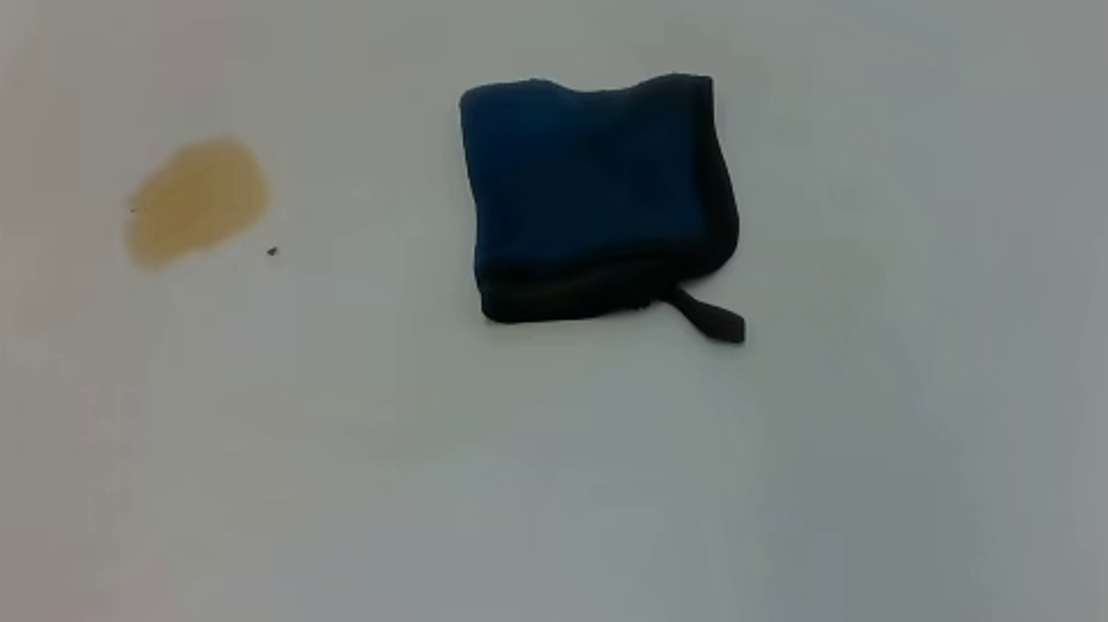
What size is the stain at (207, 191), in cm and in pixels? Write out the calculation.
Physical size ≈ 6.1 cm
Opposite edges: (126, 232), (258, 166)
Size in the image = √((258 - 126)² + (232 - 166)²) = 148 px
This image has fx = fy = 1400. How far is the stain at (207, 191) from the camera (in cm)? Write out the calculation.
Distance = focal length · physical size / size in the image = 1400 · 6.1 / 148 = 57.7 cm
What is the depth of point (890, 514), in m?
0.502
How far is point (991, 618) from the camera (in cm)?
47.8
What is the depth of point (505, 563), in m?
0.501
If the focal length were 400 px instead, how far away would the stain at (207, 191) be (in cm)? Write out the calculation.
Distance = focal length · physical size / size in the image = 400 · 6.1 / 148 = 16.5 cm
